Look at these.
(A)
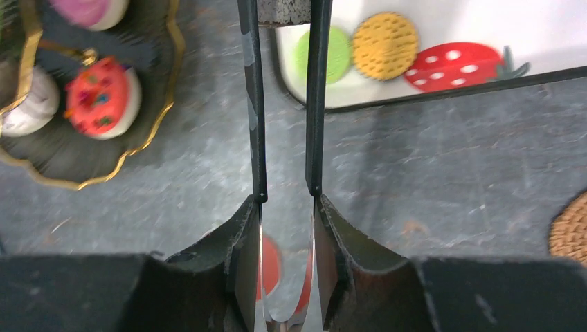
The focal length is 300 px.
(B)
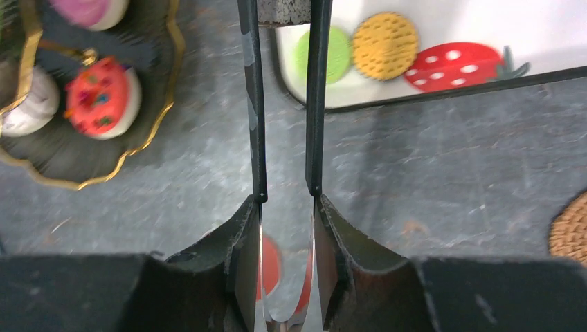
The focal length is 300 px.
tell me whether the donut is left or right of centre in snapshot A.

left

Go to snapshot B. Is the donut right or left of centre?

left

